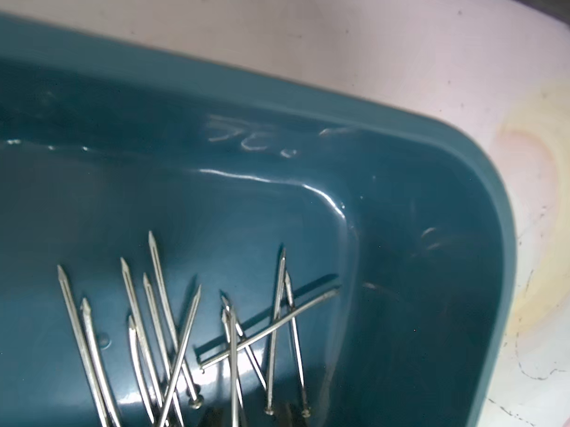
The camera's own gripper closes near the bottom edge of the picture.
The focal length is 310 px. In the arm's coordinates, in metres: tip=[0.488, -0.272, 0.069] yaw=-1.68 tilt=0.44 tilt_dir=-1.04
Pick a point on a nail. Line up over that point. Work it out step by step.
Nail: pixel (196, 400)
Where the gripper would land: (216, 352)
Gap right in the picture ≈ -0.010 m
Gap up in the picture ≈ -0.020 m
Picture right, in the arm's axes = (cos(yaw), sin(yaw)) = (cos(-1.68), sin(-1.68)) = (-0.109, -0.994)
Picture up, in the arm's axes = (-sin(yaw), cos(yaw)) = (0.994, -0.109)
Move = gap right × picture right + gap up × picture up = -0.010 × (-0.109, -0.994) + (-0.020) × (0.994, -0.109) = (-0.019, 0.012) m
Goal = tip + move = (0.488, -0.272) + (-0.019, 0.012) = (0.469, -0.260) m
Distance to move = √((-0.019)² + 0.012²) = 0.022 m
Lined up to begin with (within 0.02 m)? 0.022 ≥ 0.02, so no
